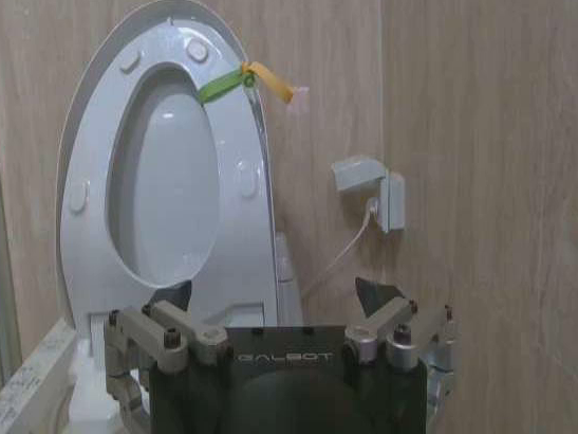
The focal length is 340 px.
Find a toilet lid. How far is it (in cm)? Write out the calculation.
Location: (164, 179)
Opposite edges: (58, 170), (266, 158)
Span in the image = √((266 − 58)² + (170 − 158)²) = 208 px
Actual span ≈ 36.9 cm
Distance from the camera = focal length × actual span / span in the image = 340 × 36.9 / 208 = 60.3 cm
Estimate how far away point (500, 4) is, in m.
0.434
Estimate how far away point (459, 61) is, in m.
0.533
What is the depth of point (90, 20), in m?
0.905
